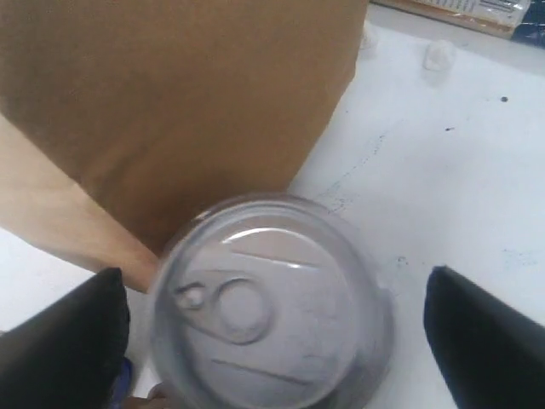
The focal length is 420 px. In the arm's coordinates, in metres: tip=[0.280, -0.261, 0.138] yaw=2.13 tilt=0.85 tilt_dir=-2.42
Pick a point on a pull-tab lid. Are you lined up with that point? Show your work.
Pull-tab lid: at (268, 308)
Where the gripper would land if lowered straight down: (279, 300)
Gap right in the picture ≈ -0.003 m
Gap up in the picture ≈ -0.001 m
Picture right, in the arm's axes = (cos(yaw), sin(yaw)) = (cos(2.13), sin(2.13)) = (-0.531, 0.848)
Picture up, in the arm's axes = (-sin(yaw), cos(yaw)) = (-0.848, -0.531)
Move = gap right × picture right + gap up × picture up = -0.003 × (-0.531, 0.848) + (-0.001) × (-0.848, -0.531) = (0.002, -0.002) m
Target = tip + move = (0.280, -0.261) + (0.002, -0.002) = (0.282, -0.263) m
Distance to move = √(0.002² + (-0.002)²) = 0.003 m
Lined up (within 0.02 m)? 0.003 < 0.02, so yes
